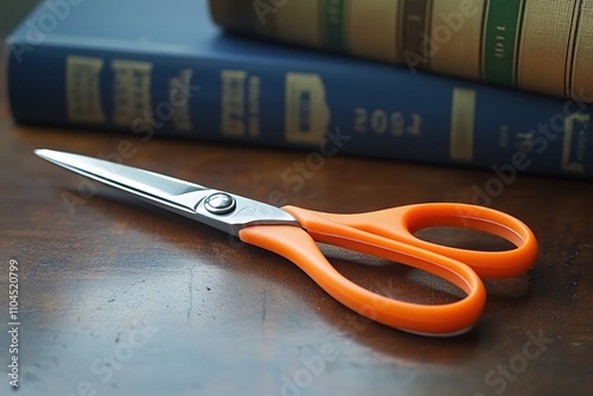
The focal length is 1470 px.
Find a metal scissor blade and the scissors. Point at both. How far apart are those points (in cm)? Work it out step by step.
Metal scissor blade: pixel (172, 192), depth ≈ 57.6 cm
Scissors: pixel (345, 235), depth ≈ 54.8 cm
Difference across the image ≈ 6.9 cm
Depth difference = 57.6 − 54.8 = 2.8 cm
Straight-line distance = √(difference across the image² + depth difference²) = √(6.9² + 2.8²) = 7.4 cm
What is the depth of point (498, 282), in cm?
54.7
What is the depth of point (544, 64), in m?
0.592
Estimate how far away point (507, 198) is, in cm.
60.6
